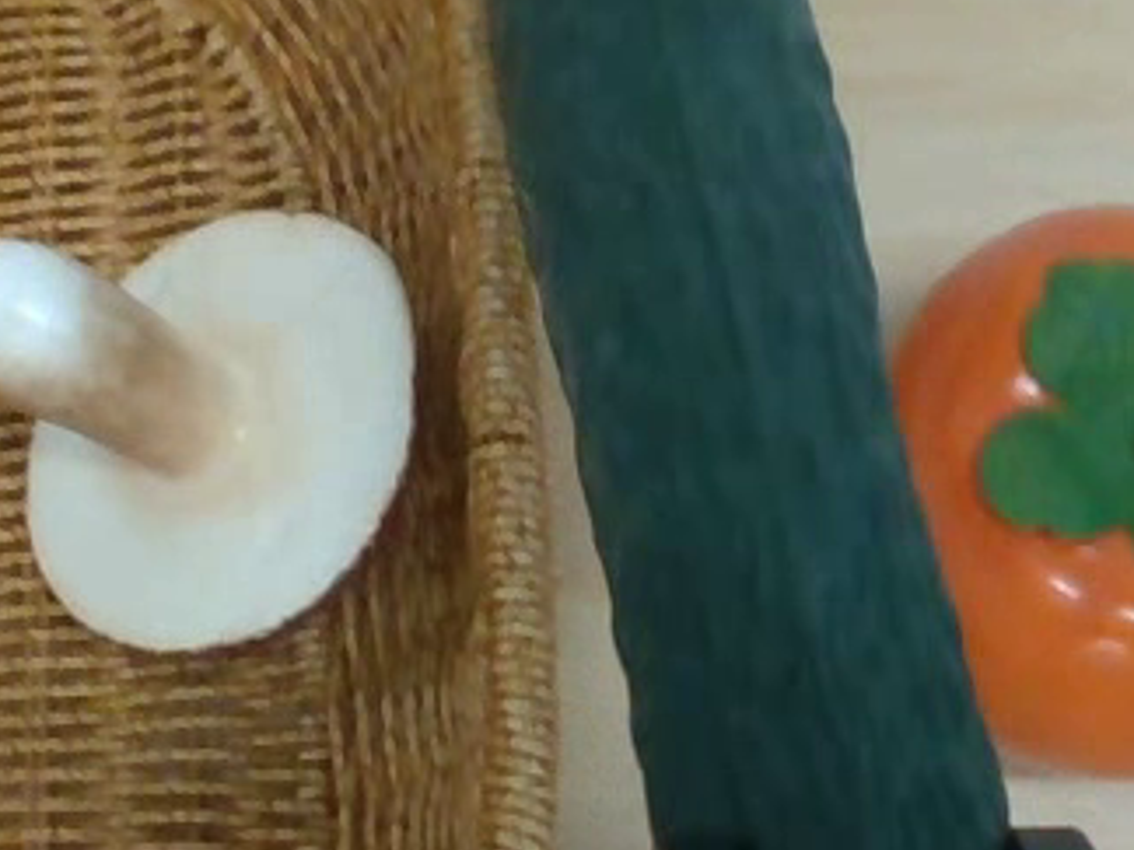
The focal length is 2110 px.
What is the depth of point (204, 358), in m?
0.329
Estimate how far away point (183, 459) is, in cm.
33.3
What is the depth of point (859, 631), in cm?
18.7
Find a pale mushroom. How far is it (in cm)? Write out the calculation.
Pixel: (187, 418)
Endpoints: (160, 254), (201, 647)
Size in pixels = sqrt((201 - 160)^2 + (647 - 254)^2) = 395 px
Real size ≈ 6.7 cm
Depth = focal length * real size / size in pixels = 2110 * 6.7 / 395 = 35.8 cm
